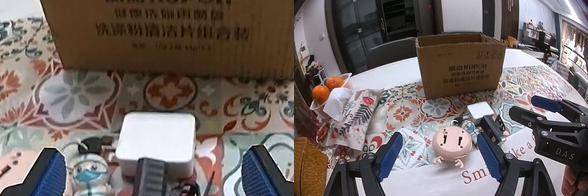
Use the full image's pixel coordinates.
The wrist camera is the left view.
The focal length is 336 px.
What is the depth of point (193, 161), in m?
0.221
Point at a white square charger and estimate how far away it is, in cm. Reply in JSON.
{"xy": [158, 142], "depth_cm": 22.9}
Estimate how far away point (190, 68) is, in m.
0.302
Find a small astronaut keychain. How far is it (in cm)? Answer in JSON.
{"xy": [91, 187], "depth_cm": 21.0}
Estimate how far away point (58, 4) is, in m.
0.283
